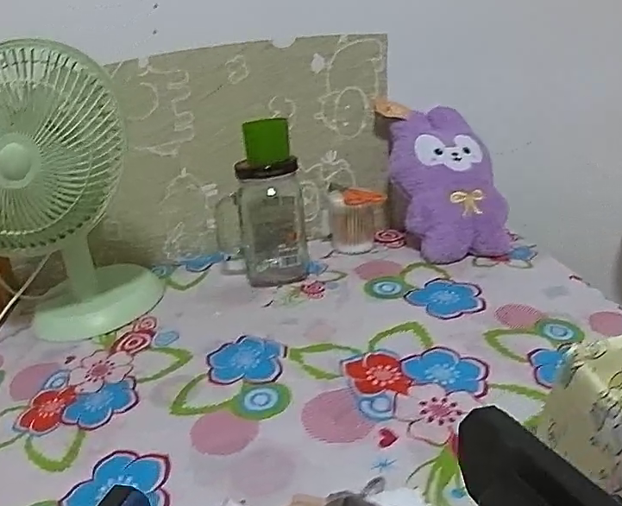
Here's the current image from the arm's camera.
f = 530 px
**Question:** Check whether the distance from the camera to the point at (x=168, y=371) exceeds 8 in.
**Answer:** yes

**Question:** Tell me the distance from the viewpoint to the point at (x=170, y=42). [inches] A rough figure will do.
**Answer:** ~25 in

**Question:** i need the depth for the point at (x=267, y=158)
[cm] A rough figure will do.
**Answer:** ~59 cm

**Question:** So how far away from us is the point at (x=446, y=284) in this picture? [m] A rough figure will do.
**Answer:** ~0.58 m

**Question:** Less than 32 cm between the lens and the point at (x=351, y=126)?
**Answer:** no

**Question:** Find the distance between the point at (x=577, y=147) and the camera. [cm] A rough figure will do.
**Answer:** ~79 cm

